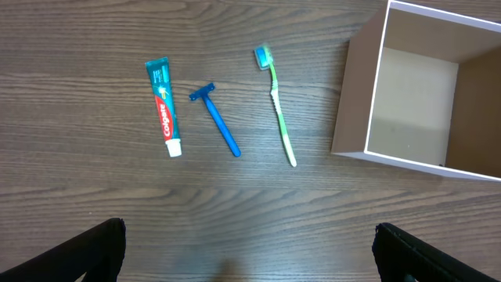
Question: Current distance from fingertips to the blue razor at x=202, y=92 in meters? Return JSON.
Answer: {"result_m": 0.30}

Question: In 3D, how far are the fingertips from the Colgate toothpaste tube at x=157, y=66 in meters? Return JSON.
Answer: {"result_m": 0.34}

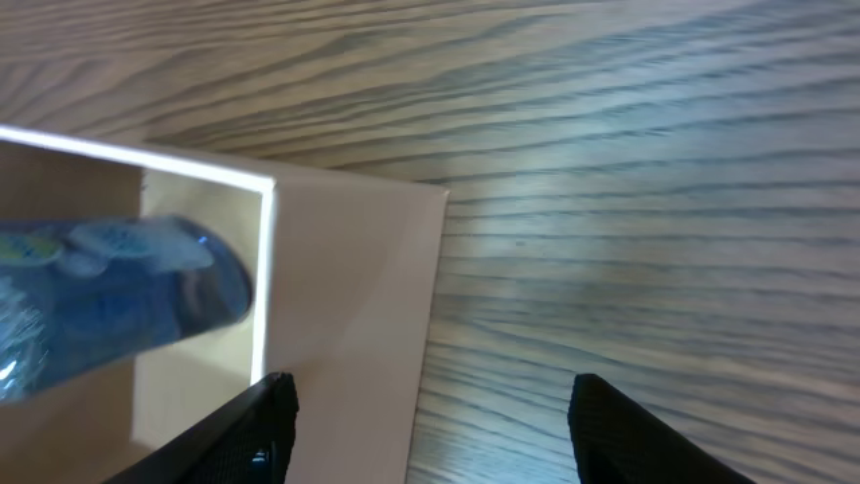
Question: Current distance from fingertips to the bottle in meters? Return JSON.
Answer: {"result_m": 0.14}

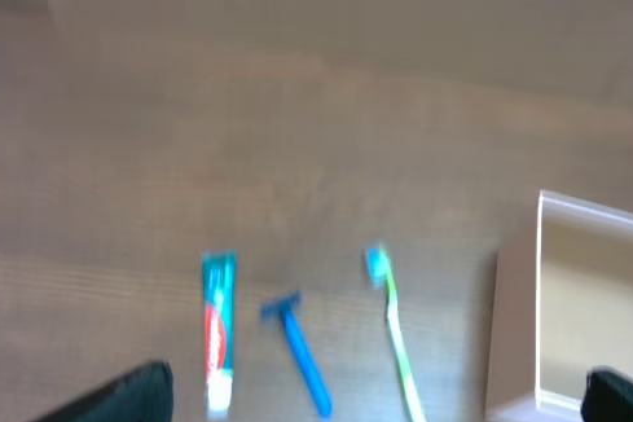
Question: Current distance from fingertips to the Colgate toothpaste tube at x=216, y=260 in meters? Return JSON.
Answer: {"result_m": 0.36}

